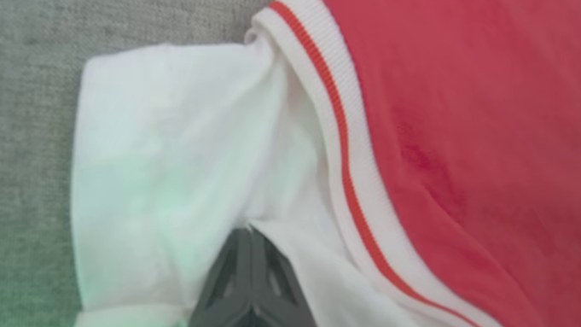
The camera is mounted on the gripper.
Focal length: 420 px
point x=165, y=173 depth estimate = 0.087 m
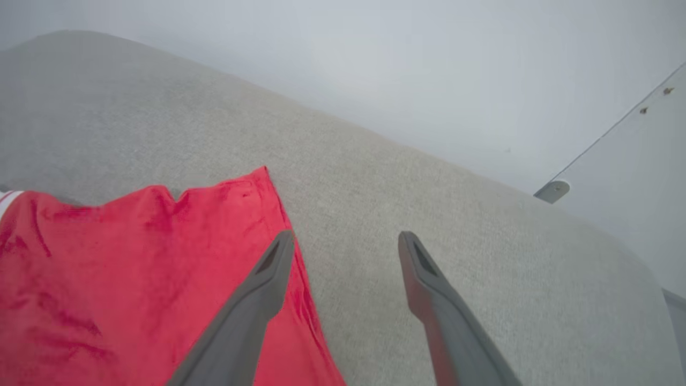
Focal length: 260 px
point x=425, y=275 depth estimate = 0.086 m
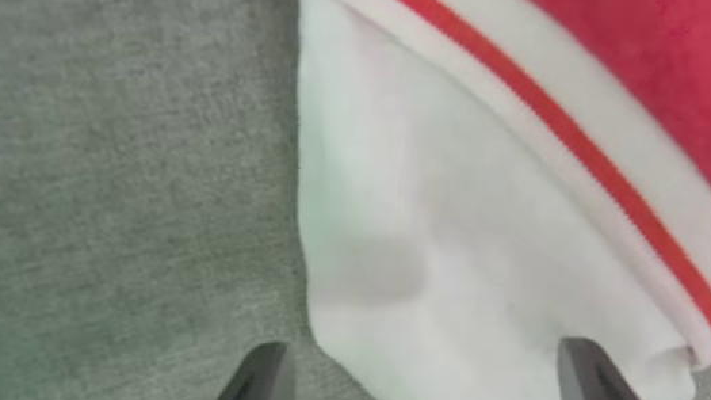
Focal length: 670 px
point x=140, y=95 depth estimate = 0.094 m
